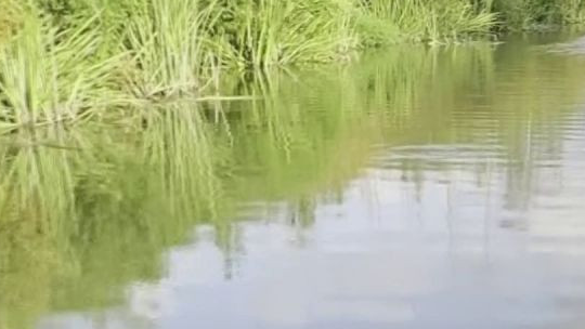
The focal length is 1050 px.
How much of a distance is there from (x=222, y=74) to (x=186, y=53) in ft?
6.79

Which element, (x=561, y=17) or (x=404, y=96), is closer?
(x=404, y=96)

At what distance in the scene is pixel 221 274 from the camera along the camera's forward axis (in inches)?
207

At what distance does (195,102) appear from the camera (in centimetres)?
1177

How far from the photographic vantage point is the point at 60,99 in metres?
9.97

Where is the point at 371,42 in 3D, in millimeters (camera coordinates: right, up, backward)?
(1388, 2152, -18505)

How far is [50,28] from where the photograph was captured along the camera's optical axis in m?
9.52

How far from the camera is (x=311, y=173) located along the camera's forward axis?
7648 mm

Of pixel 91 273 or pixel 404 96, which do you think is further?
pixel 404 96

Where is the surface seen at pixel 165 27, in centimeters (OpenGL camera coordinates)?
(-134, 146, -1150)

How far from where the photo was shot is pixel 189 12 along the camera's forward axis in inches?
470

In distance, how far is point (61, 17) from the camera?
9.89m

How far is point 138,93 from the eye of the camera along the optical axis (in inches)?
450

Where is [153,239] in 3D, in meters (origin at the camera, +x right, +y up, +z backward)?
(-0.77, -0.42, -6.03)

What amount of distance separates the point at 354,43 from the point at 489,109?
273 inches

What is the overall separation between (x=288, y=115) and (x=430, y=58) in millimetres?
7036

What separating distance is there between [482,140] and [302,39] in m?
7.05

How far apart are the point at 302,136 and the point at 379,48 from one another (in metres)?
9.88

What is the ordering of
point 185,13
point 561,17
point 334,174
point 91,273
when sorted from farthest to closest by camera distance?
1. point 561,17
2. point 185,13
3. point 334,174
4. point 91,273

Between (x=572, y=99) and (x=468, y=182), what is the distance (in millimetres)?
4537

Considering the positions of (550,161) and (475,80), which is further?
(475,80)

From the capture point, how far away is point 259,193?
707 cm

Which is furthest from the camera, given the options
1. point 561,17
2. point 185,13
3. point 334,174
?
point 561,17
